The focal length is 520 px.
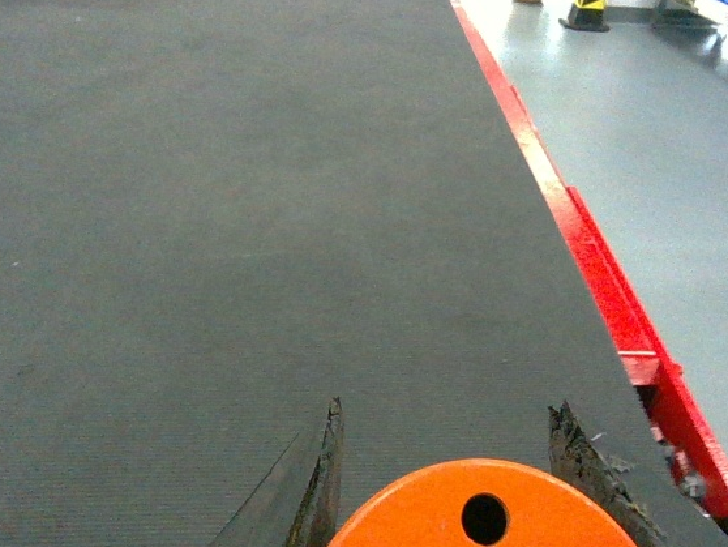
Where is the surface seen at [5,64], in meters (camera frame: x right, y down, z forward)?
(-0.476, -0.279, 0.722)

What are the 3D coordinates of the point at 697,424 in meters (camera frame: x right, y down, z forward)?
(0.206, 0.094, 0.309)

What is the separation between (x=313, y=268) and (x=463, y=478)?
35.2cm

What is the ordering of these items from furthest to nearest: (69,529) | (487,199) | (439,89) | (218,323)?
(439,89)
(487,199)
(218,323)
(69,529)

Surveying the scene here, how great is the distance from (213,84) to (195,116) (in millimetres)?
105

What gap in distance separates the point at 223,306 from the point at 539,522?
33.9 cm

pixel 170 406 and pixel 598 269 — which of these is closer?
pixel 170 406

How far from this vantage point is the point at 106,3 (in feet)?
3.16

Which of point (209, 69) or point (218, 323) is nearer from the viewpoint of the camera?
point (218, 323)

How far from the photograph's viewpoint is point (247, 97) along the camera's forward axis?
671 mm

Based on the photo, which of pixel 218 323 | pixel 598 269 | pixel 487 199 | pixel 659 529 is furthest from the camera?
pixel 487 199

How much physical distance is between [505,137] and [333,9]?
1.845ft

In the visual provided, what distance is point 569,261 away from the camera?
0.43m

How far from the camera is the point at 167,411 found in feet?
1.02

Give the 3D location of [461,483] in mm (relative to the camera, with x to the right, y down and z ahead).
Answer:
(12, 27, 65)

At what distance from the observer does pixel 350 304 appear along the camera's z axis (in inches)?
15.04

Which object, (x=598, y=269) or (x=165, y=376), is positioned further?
(x=598, y=269)

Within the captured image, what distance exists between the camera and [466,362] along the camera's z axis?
343mm

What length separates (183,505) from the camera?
0.27m

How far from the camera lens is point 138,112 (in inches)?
24.56

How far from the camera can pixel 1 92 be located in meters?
0.65

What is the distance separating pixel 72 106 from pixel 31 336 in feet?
1.26

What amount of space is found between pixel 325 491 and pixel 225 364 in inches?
10.77
